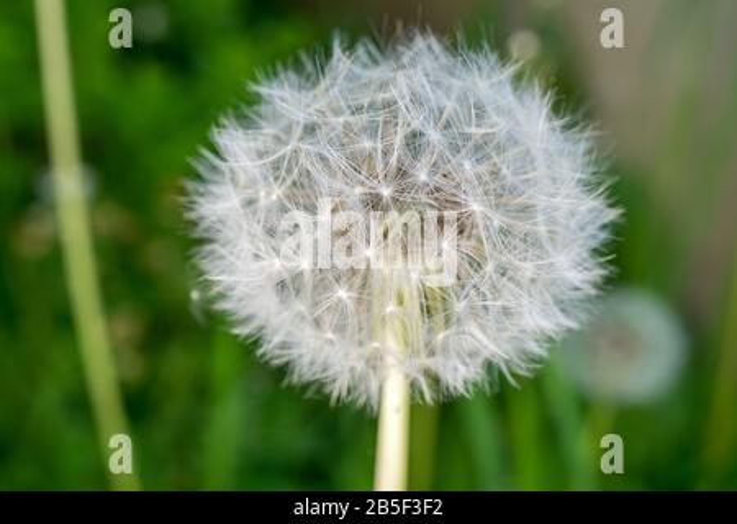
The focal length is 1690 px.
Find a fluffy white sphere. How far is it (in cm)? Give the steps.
Pixel: (403, 166)
Opposite edges: (190, 212), (610, 221)
Span in the image = sqrt((610 - 190)^2 + (221 - 212)^2) = 420 px
Actual span ≈ 4.7 cm
Distance = focal length * actual span / span in the image = 1690 * 4.7 / 420 = 18.9 cm
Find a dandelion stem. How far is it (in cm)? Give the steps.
Pixel: (395, 380)
Opposite edges: (392, 490), (398, 275)
Span in the image = sqrt((398 - 392)^2 + (490 - 275)^2) = 215 px
Actual span ≈ 2.4 cm
Distance = focal length * actual span / span in the image = 1690 * 2.4 / 215 = 18.9 cm
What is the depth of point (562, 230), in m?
0.192
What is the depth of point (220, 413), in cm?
26.7
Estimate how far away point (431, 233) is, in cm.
18.2
